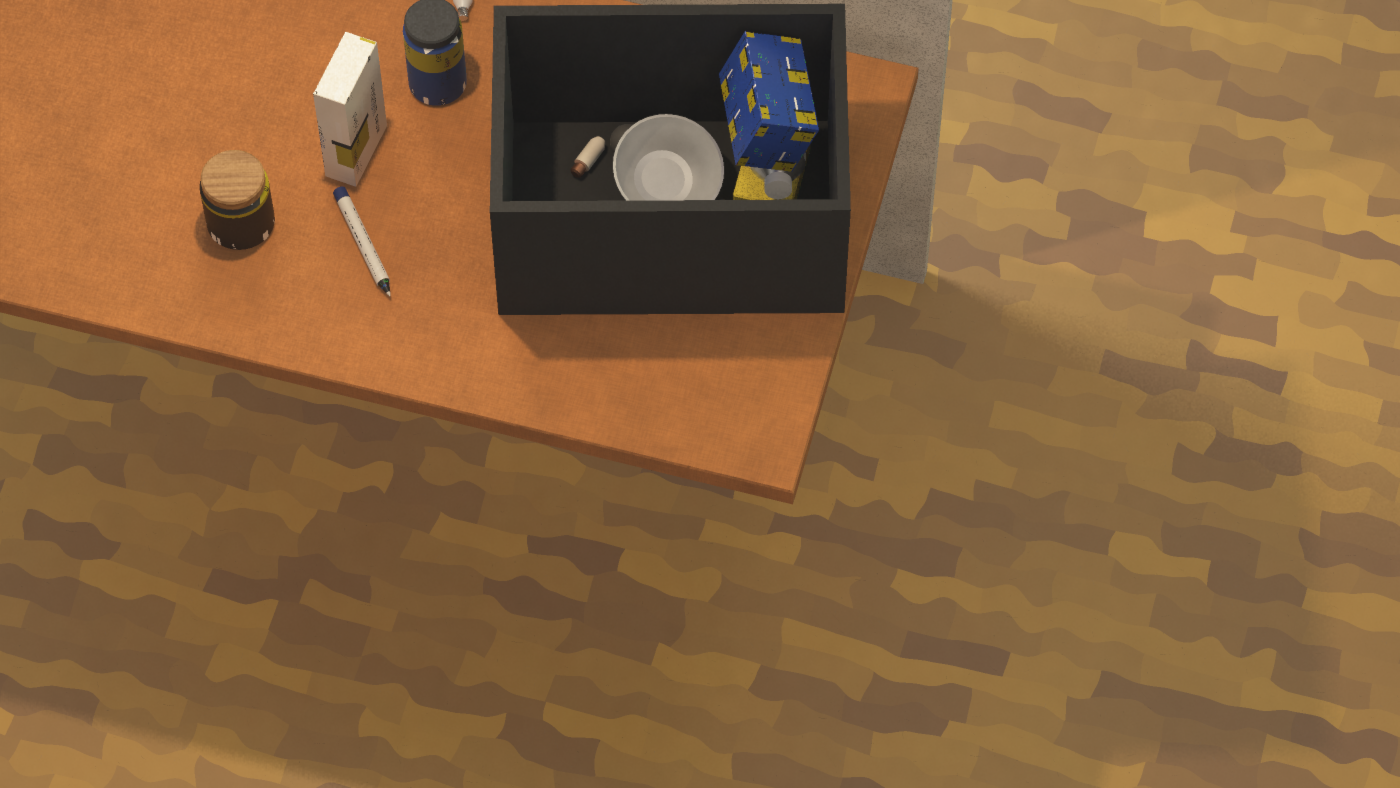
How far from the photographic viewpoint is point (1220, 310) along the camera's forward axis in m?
5.434

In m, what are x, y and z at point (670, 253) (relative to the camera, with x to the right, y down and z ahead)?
(-0.032, -0.150, 4.533)

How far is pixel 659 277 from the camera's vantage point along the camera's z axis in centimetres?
457.8

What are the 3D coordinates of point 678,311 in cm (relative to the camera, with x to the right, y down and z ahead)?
(-2.4, -9.0, 464.4)

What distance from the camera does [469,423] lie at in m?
4.609

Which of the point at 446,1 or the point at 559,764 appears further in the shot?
the point at 559,764

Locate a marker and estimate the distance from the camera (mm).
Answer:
(362, 239), 4676 mm

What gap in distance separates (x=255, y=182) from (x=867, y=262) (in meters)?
1.088

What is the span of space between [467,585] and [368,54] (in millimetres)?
886

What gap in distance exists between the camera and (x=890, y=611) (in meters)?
5.230

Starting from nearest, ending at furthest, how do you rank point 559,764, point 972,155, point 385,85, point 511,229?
point 511,229 → point 385,85 → point 559,764 → point 972,155

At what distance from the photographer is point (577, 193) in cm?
471.9

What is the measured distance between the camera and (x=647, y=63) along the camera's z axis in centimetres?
465.7

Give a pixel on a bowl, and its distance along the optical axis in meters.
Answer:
(668, 161), 4.720 meters

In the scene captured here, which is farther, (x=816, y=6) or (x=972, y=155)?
(x=972, y=155)

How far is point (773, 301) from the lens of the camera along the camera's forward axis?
4.626 m

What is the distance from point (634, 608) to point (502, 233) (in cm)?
86.7

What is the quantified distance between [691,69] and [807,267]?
10.87 inches

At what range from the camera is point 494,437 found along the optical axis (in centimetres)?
534.6
